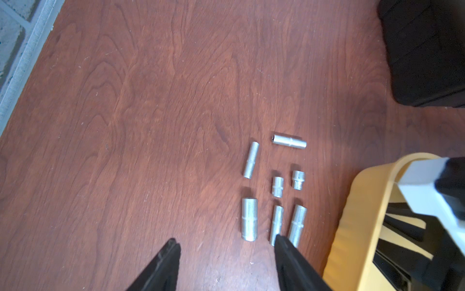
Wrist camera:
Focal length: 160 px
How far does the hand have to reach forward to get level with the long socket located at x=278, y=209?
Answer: Around 9.3 centimeters
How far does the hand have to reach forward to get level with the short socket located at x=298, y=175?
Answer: Around 11.6 centimeters
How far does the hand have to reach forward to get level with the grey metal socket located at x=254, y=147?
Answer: Around 13.7 centimeters
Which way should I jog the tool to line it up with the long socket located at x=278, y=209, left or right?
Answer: Right
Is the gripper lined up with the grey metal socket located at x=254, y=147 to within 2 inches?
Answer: Yes
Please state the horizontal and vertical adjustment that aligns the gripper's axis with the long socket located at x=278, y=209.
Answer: Right by 6.4 centimeters, then down by 7.4 centimeters
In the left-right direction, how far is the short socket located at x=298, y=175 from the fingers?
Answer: Right by 9.1 centimeters
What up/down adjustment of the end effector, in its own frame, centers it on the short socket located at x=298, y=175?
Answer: Down by 4.0 centimeters
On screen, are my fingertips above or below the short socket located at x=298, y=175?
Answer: Below
